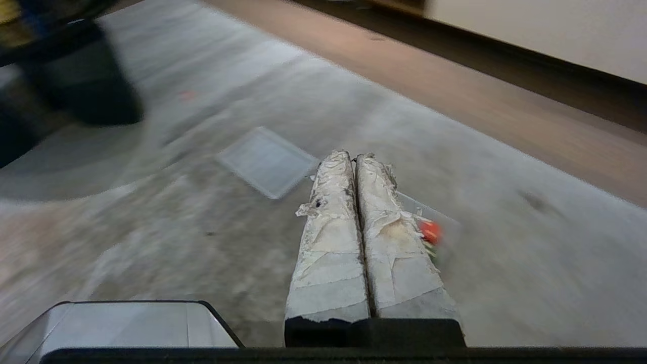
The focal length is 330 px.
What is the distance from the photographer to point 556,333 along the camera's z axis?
64.4cm

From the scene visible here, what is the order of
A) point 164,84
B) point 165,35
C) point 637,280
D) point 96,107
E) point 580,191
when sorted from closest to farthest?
1. point 637,280
2. point 580,191
3. point 96,107
4. point 164,84
5. point 165,35

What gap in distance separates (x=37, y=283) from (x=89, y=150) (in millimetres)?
466

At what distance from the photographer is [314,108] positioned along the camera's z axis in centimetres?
113.5

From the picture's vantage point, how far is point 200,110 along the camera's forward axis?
117.6 centimetres

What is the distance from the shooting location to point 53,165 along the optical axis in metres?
1.051

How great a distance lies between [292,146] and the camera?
1020 millimetres

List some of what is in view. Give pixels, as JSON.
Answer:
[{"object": "clear box", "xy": [440, 223]}]

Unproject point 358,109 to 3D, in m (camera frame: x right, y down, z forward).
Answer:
(0.121, -0.256, 1.114)

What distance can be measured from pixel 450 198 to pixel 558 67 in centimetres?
78.6

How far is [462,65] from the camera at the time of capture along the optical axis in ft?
4.086

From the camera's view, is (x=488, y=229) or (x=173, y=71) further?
(x=173, y=71)

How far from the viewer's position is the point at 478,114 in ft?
3.513

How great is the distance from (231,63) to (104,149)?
597 mm

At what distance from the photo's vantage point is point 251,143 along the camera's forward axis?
3.415 feet

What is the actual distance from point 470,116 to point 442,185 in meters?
0.329

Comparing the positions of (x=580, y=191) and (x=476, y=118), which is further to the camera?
(x=476, y=118)

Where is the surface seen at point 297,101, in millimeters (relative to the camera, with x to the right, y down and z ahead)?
(-93, -300, 1170)
